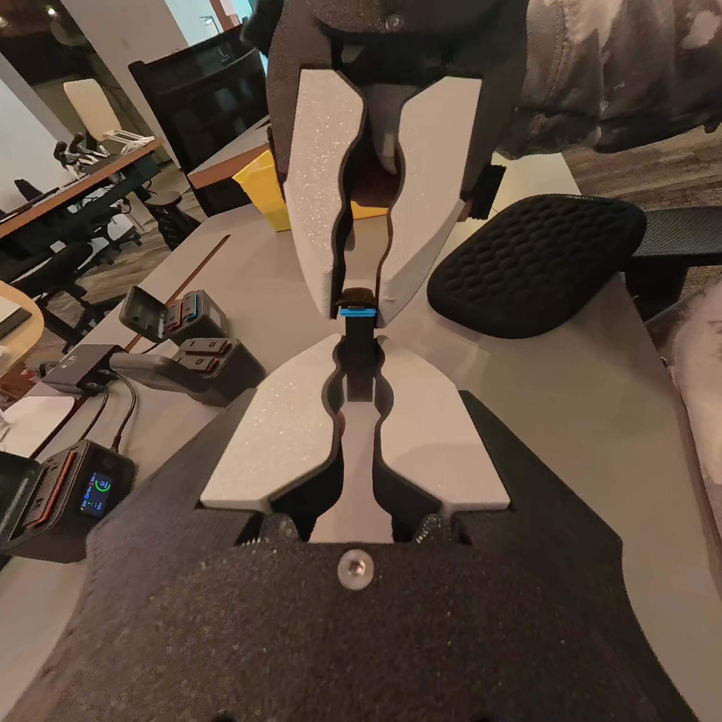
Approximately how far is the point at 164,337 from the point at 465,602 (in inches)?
14.36

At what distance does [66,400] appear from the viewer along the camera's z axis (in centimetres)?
40.2

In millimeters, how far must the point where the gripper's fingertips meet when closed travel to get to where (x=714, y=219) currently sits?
441

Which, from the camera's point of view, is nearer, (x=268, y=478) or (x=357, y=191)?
(x=268, y=478)

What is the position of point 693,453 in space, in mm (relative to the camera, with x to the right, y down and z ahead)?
(168, 47, 153)

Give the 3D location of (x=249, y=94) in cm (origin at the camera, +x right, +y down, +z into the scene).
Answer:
(-37.4, -89.1, 101.3)

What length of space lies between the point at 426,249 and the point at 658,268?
14.49 inches

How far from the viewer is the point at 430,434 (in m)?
0.079

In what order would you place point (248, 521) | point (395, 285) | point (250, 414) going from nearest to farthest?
point (248, 521) → point (250, 414) → point (395, 285)

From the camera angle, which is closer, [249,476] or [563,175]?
[249,476]

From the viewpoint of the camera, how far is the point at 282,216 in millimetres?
515

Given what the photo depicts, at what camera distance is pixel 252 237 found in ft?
1.896

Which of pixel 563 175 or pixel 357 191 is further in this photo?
pixel 563 175

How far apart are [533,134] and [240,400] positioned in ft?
0.829

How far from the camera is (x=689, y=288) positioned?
92.2 centimetres

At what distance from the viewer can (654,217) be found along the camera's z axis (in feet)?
1.134

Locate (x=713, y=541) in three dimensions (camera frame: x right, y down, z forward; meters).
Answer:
(0.153, 0.079, 0.132)

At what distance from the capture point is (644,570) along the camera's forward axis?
13.3 cm

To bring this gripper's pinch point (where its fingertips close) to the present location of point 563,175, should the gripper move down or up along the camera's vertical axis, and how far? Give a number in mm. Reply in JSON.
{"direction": "up", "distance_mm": 206}

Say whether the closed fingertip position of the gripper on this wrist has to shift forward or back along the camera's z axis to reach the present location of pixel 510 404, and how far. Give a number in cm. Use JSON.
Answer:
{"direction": "forward", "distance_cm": 5.8}

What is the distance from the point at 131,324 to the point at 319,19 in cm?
30.0

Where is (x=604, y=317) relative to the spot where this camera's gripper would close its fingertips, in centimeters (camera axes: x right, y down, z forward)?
(17.7, -2.2, 7.5)

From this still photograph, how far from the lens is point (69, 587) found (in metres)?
0.223

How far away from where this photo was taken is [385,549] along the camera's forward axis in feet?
0.169

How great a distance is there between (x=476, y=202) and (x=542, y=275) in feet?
0.442

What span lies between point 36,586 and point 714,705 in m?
0.400

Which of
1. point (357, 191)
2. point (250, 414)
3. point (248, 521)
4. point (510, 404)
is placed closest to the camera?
point (248, 521)
